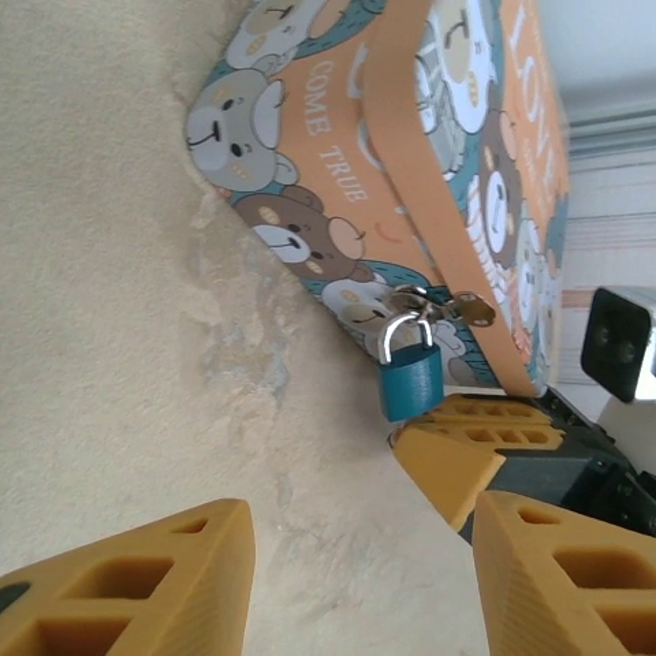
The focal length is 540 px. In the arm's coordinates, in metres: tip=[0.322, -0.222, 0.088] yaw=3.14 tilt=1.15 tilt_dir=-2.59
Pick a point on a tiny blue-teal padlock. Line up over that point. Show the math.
Tiny blue-teal padlock: pixel (410, 381)
Going straight down, the gripper lands at: (91, 476)
Error right in the image ≈ 0.099 m
Error up in the image ≈ 0.018 m
Image right, in the arm's axes = (cos(yaw), sin(yaw)) = (cos(3.14), sin(3.14)) = (-1.000, 0.002)
Image up, in the arm's axes = (-sin(yaw), cos(yaw)) = (-0.002, -1.000)
Move = error right · image right + error up · image up = 0.099 · (-1.000, 0.002) + 0.018 · (-0.002, -1.000) = (-0.099, -0.018) m
New position = tip + move = (0.322, -0.222) + (-0.099, -0.018) = (0.223, -0.240) m
Distance to move = √((-0.099)² + (-0.018)²) = 0.101 m
Lined up before the move (within 0.02 m)? 0.101 ≥ 0.02, so no
